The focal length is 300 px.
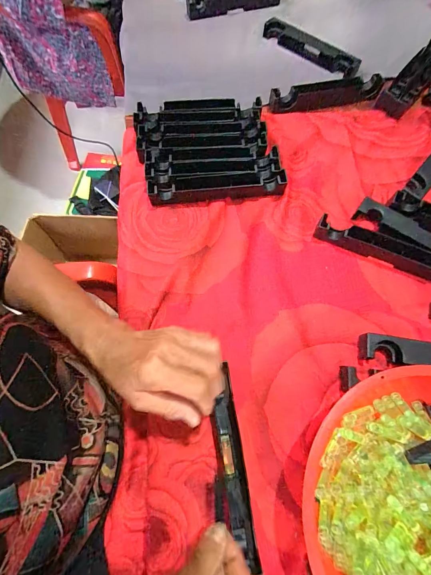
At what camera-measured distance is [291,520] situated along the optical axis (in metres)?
0.309

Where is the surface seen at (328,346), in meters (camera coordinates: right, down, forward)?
(0.138, 0.072, 0.362)

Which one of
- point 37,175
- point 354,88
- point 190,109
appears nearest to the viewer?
point 190,109

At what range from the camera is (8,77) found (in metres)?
0.894

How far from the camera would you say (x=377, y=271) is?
1.307 ft

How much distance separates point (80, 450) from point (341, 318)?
32.7cm

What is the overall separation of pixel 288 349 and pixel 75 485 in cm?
25.6

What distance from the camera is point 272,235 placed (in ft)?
1.366

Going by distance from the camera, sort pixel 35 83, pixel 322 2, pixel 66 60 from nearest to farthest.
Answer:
pixel 322 2 < pixel 66 60 < pixel 35 83

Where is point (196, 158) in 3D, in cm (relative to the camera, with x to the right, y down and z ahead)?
(-2.7, -19.0, 43.6)

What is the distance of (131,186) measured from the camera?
44.1 centimetres

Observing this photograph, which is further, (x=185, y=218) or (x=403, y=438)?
(x=185, y=218)

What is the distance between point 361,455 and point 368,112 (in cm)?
52.9

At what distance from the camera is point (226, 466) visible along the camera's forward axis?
323mm

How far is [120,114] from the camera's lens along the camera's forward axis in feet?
3.995

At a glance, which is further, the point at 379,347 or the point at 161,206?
the point at 161,206

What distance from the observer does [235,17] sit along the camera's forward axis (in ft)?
2.082

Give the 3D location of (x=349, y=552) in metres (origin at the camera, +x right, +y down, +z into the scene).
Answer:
(0.121, 0.239, 0.268)

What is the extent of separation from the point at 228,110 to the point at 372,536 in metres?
0.553

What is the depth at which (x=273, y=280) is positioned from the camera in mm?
391

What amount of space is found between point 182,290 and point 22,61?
879 mm

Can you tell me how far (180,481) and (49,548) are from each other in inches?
5.02
